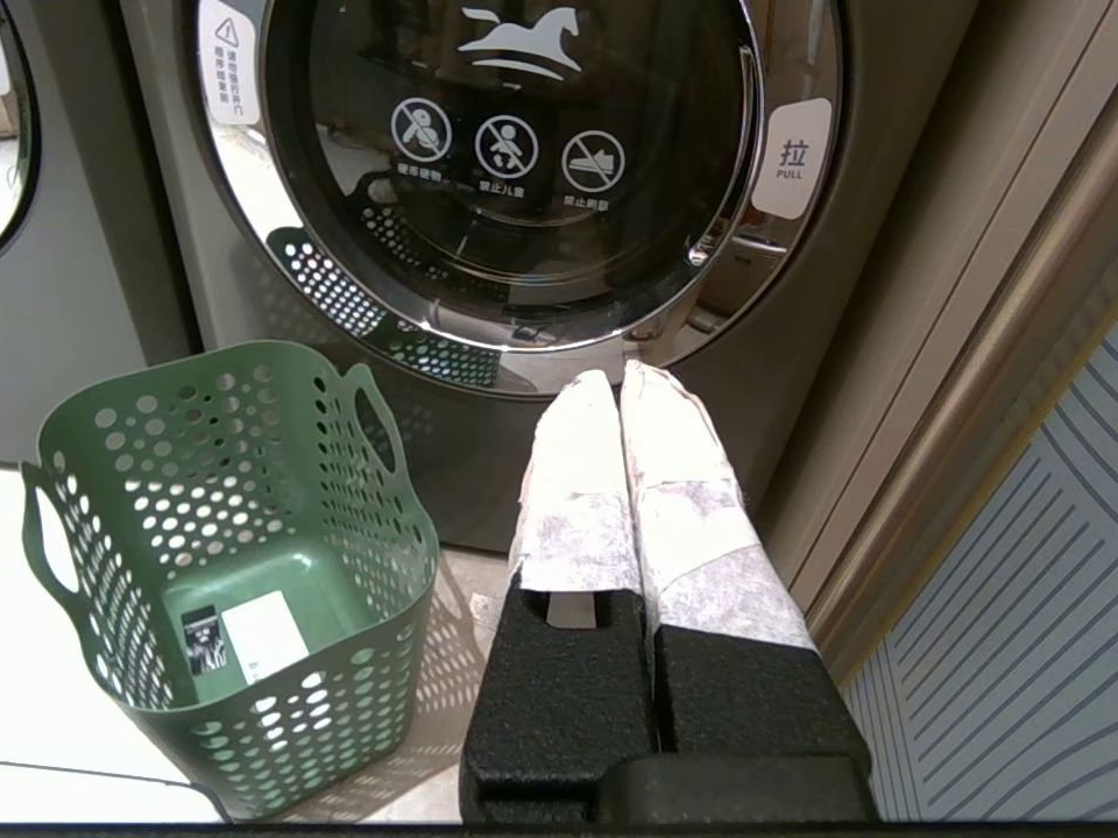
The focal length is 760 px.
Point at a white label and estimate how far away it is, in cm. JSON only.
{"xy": [267, 633], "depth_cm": 89.5}
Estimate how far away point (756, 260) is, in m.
0.68
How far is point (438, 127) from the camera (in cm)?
64.0
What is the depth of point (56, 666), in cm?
84.4
